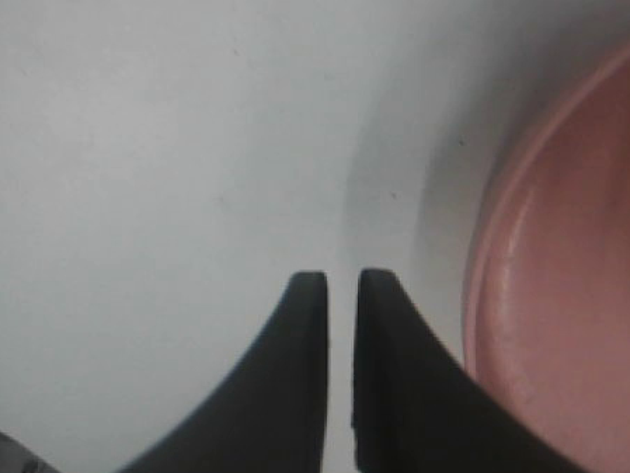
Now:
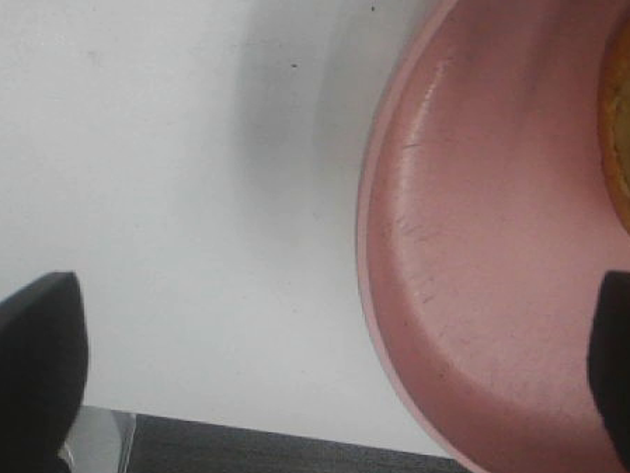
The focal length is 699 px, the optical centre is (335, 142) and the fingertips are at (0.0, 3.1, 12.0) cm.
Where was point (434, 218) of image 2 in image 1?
[533, 327]
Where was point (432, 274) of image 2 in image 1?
[533, 375]
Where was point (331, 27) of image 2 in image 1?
[425, 160]
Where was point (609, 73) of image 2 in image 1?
out of view
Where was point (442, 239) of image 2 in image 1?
[539, 343]
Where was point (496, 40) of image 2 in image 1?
[578, 165]
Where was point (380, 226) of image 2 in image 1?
[483, 334]
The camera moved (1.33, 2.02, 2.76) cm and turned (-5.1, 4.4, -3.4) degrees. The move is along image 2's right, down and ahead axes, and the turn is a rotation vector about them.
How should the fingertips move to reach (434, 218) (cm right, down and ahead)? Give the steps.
In image 1: (533, 327)
Lens distortion: small
Without the rotation = (533, 327) rotated by (5.1, -4.4, 3.4) degrees = (464, 268)
Disparity in y = 268 - 218 = 50 px
Pixels from centre = 268 - 142 = 126 px
Depth = (focal length × move down - pixels from centre × move ahead) / disparity = (699 × 2.02 - 126 × 2.76) / 50 = (1411.98 - 347.76) / 50 = 1064.22 / 50 = 21.3 cm
Right of the camera = (x - centre x) × depth / focal length = (434 - 335) × 21.3 / 699 = 3.0 cm
Down from the camera = (y - centre y) × depth / focal length = (218 - 142) × 21.3 / 699 = 2.3 cm
Offset = (right, down, depth) - fingertips = (3.0, 2.3, 21.3) - (0.0, 3.1, 12.0) = (3.0, -0.8, 9.3) cm
If I closed now, would that point be between the fingertips? no
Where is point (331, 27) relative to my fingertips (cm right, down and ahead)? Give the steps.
In image 1: (425, 160)
Lens distortion: small
Without the rotation = (425, 160) rotated by (5.1, -4.4, 3.4) degrees = (372, 102)
Disparity in y = 102 - 27 = 75 px
Pixels from centre = 102 - 142 = -40 px
Depth = (focal length × move down - pixels from centre × move ahead) / disparity = (699 × 2.02 - (-40) × 2.76) / 75 = (1411.98 - (-110.4)) / 75 = 1522.38 / 75 = 20.3 cm
Right of the camera = (x - centre x) × depth / focal length = (331 - 335) × 20.3 / 699 = -0.1 cm
Down from the camera = (y - centre y) × depth / focal length = (27 - 142) × 20.3 / 699 = -3.3 cm
Offset = (right, down, depth) - fingertips = (-0.1, -3.3, 20.3) - (0.0, 3.1, 12.0) = (-0.1, -6.4, 8.3) cm
If I closed now, would that point be between the fingertips? no
